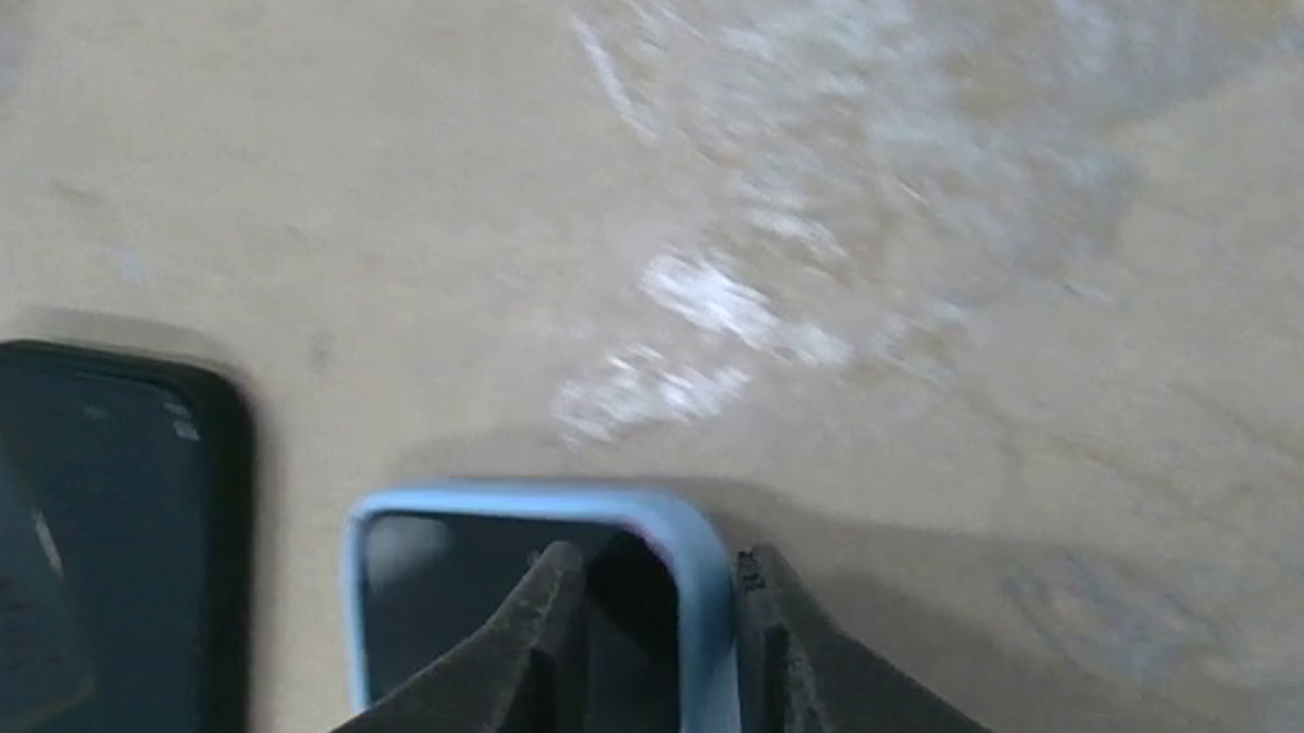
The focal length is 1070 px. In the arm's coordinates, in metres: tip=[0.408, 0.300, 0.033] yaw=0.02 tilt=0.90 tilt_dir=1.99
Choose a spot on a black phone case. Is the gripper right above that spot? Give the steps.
Black phone case: at (101, 437)
Where the gripper would land: (671, 561)
Error right in the picture ≈ -0.124 m
Error up in the picture ≈ 0.013 m
Picture right, in the arm's axes = (cos(yaw), sin(yaw)) = (cos(0.02), sin(0.02)) = (1.000, 0.020)
Picture up, in the arm's axes = (-sin(yaw), cos(yaw)) = (-0.020, 1.000)
Move = error right × picture right + error up × picture up = -0.124 × (1.000, 0.020) + 0.013 × (-0.020, 1.000) = (-0.124, 0.011) m
Target = tip + move = (0.408, 0.300) + (-0.124, 0.011) = (0.284, 0.311) m
Distance to move = √((-0.124)² + 0.011²) = 0.124 m
Lined up (within 0.02 m)? 0.124 ≥ 0.02, so no
